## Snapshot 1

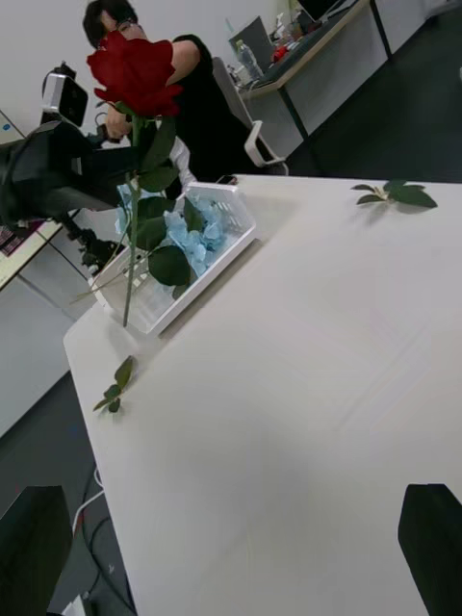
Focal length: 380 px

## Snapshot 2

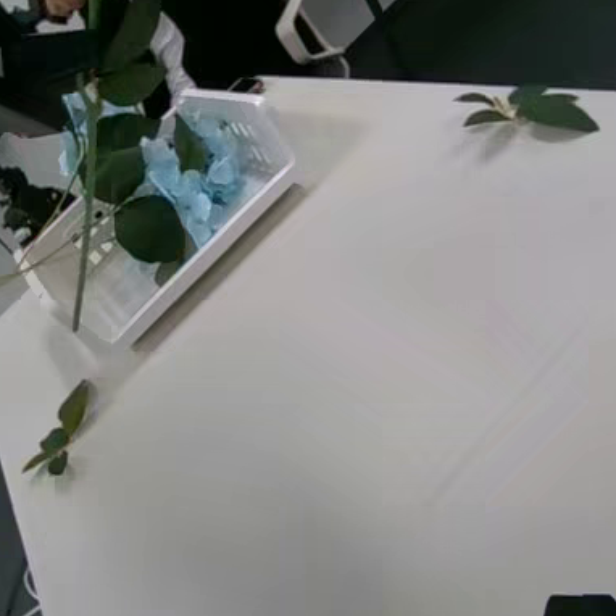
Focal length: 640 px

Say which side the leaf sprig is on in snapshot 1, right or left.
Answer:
right
